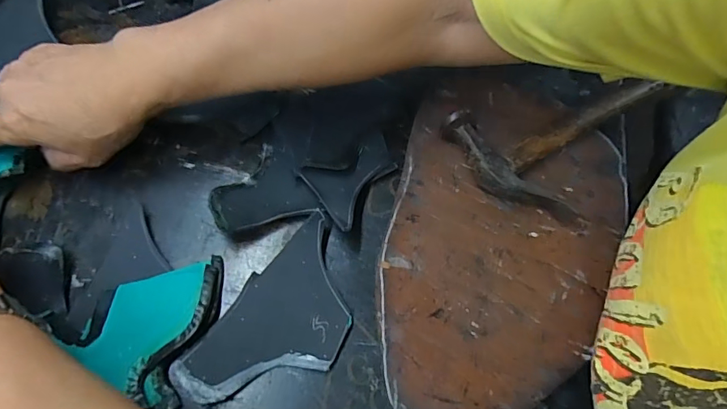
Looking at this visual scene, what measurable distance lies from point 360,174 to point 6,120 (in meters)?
0.237

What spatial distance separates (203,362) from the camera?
295mm

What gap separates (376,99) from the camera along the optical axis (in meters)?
0.382

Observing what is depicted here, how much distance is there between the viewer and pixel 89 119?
0.297 m

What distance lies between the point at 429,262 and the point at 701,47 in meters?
0.194

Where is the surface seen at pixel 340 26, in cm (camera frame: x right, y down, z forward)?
(-1.4, -11.0, 27.7)

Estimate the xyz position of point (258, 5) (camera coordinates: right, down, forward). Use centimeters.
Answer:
(-6.6, -12.6, 28.3)

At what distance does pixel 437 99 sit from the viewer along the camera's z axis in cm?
37.6

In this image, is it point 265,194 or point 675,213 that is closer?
point 675,213

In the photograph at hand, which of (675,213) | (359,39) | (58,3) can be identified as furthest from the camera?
(58,3)

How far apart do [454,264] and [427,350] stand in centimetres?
6.3

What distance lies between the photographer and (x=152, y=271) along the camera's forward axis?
319 millimetres

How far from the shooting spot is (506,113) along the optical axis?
1.221ft

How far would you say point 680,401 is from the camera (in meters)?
0.205

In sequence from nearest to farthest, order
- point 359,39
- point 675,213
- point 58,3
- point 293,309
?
point 675,213, point 359,39, point 293,309, point 58,3

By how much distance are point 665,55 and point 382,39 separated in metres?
0.156

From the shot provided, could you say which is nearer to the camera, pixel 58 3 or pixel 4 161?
pixel 4 161

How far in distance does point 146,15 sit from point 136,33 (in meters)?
0.152

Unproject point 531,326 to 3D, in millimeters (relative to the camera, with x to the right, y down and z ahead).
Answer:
(115, 83, 305)

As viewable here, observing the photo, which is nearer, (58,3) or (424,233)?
(424,233)

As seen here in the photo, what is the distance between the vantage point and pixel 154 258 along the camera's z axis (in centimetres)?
32.5

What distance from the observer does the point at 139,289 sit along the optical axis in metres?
0.310

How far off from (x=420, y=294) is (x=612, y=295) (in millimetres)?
117
